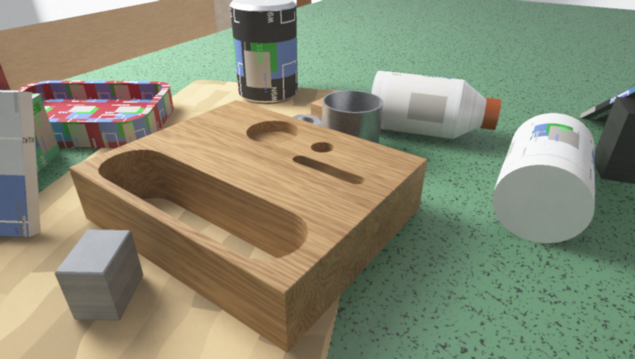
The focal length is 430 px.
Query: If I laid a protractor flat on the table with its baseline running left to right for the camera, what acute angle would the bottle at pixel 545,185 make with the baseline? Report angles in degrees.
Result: 61
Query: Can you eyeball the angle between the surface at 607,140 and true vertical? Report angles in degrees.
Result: 0
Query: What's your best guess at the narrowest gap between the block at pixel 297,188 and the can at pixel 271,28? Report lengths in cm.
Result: 9
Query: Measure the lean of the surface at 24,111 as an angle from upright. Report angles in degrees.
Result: 0
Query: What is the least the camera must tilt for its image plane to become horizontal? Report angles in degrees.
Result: 58
